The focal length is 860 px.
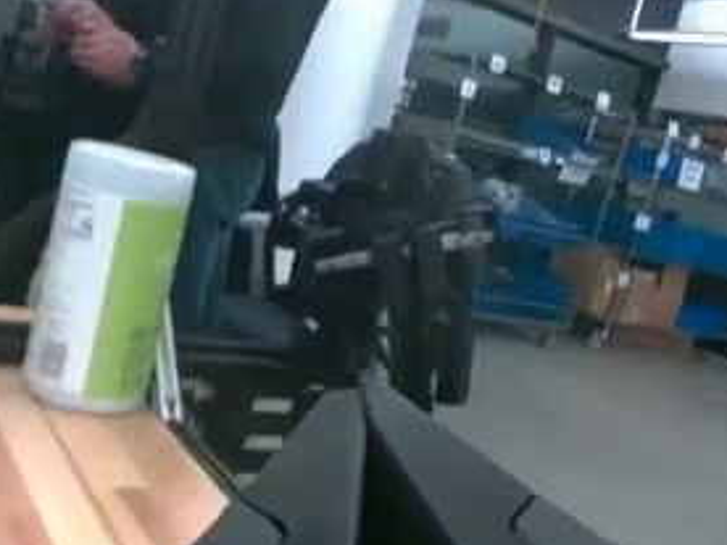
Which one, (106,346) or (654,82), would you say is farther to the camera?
(654,82)

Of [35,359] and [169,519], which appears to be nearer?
[169,519]

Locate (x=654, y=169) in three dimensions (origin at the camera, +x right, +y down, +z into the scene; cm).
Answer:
(172.5, -61.7, 526.4)

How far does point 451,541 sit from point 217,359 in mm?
812

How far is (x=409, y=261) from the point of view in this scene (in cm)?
82.5

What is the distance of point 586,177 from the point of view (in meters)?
5.210

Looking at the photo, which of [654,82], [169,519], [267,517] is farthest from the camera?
[654,82]

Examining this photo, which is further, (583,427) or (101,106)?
(583,427)

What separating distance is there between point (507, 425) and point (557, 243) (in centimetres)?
184.8

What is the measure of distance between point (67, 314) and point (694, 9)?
5380 mm

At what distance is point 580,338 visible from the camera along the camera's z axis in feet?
17.309

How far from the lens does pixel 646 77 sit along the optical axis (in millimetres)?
5363

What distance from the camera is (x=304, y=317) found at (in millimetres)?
916

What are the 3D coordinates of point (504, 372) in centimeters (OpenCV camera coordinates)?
(69.7, 50.4, 439.2)

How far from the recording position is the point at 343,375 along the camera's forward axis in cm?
93.9

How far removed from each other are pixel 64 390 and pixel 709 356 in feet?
18.006

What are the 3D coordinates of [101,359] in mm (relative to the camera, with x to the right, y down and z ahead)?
(-214, 71, 679)

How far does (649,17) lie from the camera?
5.361 m

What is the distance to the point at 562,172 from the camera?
203.13 inches

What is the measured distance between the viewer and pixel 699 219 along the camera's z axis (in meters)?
5.332

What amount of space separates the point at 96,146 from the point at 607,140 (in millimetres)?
4925

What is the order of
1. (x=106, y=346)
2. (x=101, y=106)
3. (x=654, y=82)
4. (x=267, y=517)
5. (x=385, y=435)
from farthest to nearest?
(x=654, y=82)
(x=101, y=106)
(x=106, y=346)
(x=385, y=435)
(x=267, y=517)

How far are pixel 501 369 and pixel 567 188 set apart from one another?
133.3 centimetres
